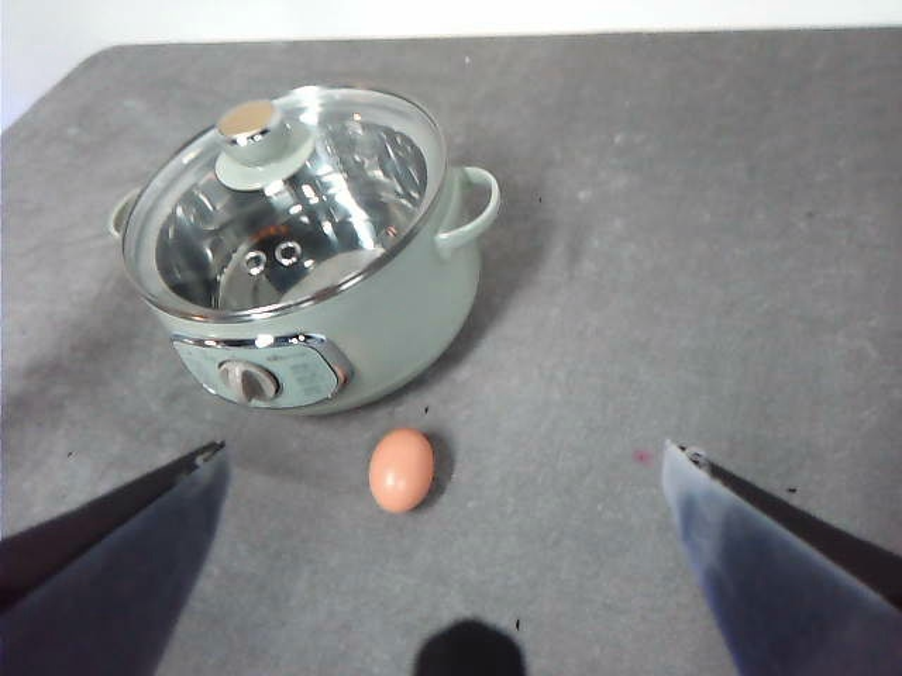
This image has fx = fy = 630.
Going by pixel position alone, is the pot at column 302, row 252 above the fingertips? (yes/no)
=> yes
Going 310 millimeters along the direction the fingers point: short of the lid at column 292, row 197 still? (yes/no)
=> yes
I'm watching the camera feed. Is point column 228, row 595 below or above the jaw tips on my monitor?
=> below
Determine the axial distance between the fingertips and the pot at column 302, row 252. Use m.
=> 0.411 meters
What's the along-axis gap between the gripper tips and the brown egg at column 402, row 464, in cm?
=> 24.0 centimeters
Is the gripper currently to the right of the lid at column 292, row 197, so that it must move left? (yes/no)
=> yes
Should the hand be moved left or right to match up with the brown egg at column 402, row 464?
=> left
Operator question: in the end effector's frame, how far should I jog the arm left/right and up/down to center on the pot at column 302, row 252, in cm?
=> 13.4 centimeters left, 5.6 centimeters down
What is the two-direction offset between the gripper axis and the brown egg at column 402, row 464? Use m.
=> 0.038 meters left, 0.155 meters down
